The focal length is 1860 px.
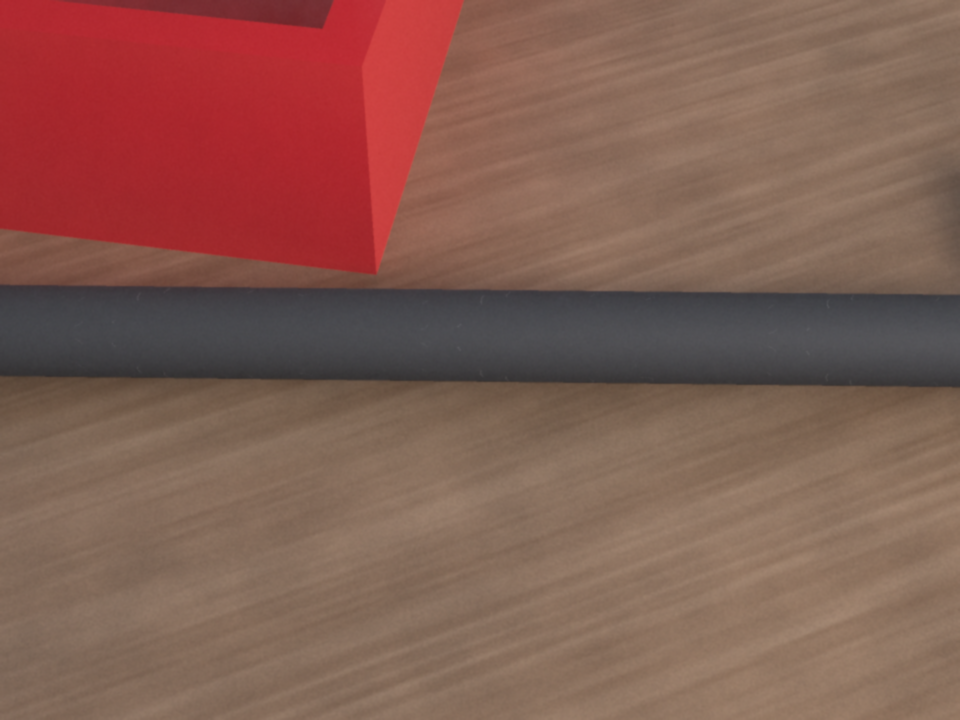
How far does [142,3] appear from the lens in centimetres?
62.0

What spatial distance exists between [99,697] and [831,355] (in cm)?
20.4

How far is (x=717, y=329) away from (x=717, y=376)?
1.3cm

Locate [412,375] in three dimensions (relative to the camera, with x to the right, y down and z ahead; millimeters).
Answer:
(-18, 4, 493)

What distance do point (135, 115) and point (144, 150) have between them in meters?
0.012

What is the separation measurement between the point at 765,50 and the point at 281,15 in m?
0.160

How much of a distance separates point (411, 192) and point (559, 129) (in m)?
0.054

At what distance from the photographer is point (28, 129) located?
0.517m

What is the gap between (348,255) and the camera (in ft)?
1.740

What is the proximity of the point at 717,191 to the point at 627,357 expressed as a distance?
9.2 centimetres

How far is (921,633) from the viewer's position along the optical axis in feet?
1.468

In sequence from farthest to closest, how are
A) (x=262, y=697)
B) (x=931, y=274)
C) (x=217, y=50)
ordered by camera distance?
(x=931, y=274)
(x=217, y=50)
(x=262, y=697)

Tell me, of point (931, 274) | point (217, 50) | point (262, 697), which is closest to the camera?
point (262, 697)

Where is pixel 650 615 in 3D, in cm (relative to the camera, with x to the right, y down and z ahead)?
(4.2, 6.2, 45.2)

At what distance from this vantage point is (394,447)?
48.9cm

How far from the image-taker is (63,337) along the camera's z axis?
48.9 centimetres

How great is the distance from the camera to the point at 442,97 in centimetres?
58.9

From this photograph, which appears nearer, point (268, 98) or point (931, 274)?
point (268, 98)

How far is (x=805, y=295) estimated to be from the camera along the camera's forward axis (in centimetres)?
49.3

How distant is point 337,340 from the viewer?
0.487m

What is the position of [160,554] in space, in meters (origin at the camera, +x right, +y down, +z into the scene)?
(-0.080, 0.049, 0.466)

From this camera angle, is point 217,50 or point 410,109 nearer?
point 217,50
